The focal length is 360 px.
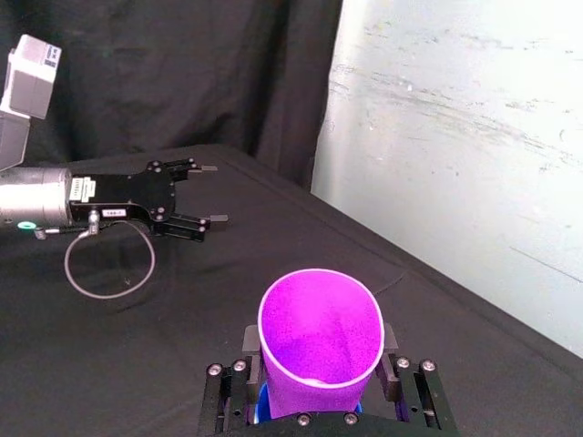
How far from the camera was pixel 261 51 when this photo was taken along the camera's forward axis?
0.78 metres

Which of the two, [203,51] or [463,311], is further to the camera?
[203,51]

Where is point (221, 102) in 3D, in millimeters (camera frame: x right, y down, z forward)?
(-163, -272, 798)

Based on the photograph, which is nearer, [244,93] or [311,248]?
[311,248]

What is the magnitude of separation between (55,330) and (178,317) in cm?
11.9

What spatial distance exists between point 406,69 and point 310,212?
39.8 cm

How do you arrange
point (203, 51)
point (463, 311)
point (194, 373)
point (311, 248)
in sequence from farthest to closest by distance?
point (203, 51)
point (311, 248)
point (463, 311)
point (194, 373)

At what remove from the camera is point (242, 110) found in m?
0.83

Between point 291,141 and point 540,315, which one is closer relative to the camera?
point 540,315

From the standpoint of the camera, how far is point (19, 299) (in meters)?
0.39

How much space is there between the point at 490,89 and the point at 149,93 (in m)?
0.66

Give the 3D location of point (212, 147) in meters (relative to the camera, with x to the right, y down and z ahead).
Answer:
(-0.193, -0.180, 0.843)

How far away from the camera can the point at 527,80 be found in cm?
58.3

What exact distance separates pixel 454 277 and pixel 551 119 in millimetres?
359

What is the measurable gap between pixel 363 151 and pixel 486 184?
317mm

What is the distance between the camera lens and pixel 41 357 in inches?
12.99

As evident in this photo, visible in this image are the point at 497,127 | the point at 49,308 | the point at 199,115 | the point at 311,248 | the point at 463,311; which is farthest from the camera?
the point at 199,115

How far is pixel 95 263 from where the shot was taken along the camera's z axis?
449 mm

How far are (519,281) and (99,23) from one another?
0.92m

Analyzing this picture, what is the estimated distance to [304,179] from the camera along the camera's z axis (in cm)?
87.3

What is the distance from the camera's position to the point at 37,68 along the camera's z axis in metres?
0.24

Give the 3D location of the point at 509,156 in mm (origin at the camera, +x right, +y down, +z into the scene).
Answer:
(381, -121, 632)

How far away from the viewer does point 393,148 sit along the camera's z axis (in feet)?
2.72
